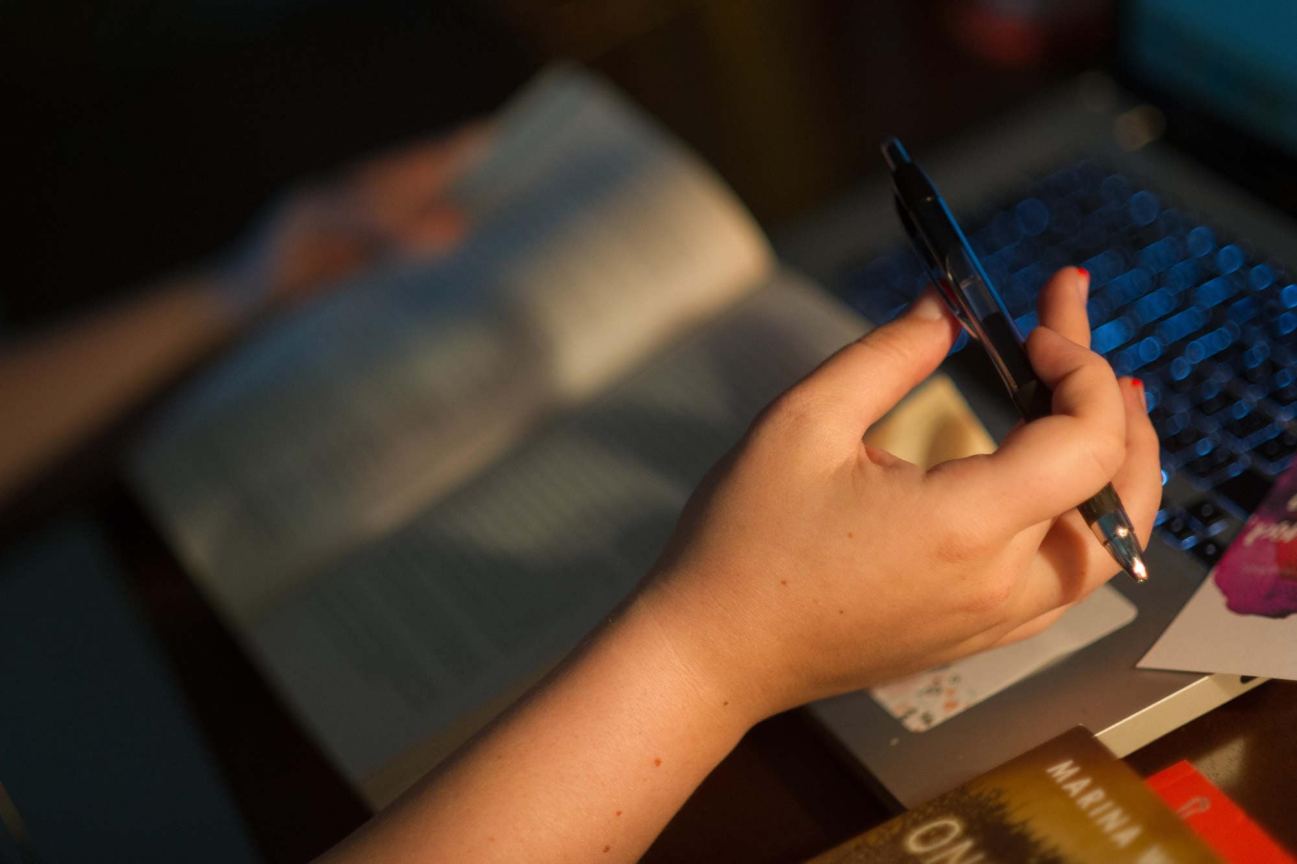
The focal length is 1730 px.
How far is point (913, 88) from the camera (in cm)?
74.8
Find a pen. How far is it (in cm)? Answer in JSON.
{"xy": [995, 328], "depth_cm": 44.5}
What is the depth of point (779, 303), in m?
0.617
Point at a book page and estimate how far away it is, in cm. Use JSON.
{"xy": [449, 344], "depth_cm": 63.3}
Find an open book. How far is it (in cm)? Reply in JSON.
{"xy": [484, 432], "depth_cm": 62.1}
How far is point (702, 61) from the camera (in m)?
0.811
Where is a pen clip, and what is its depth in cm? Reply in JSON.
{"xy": [935, 270], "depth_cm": 46.1}
